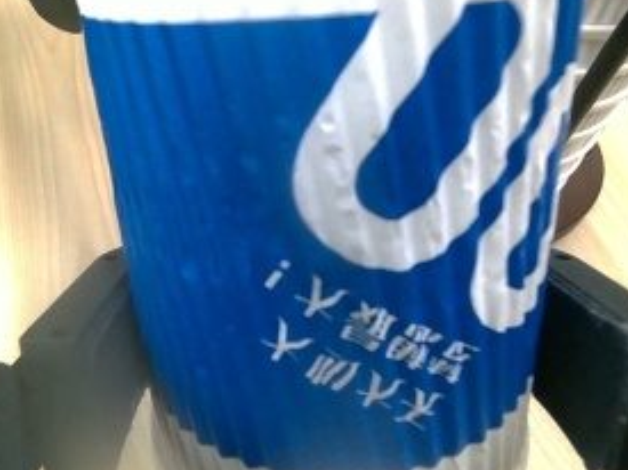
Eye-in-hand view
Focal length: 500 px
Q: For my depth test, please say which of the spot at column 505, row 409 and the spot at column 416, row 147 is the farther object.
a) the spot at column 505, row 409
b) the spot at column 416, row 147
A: a) the spot at column 505, row 409
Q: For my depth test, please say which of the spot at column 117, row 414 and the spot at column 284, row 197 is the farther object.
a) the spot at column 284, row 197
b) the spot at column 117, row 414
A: b) the spot at column 117, row 414
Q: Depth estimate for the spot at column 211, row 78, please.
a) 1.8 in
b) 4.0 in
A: a) 1.8 in
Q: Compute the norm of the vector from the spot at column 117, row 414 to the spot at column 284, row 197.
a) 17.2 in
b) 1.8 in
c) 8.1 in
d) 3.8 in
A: b) 1.8 in
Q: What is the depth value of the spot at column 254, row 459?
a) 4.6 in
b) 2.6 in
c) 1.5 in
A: b) 2.6 in
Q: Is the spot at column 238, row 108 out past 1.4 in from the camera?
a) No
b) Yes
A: b) Yes
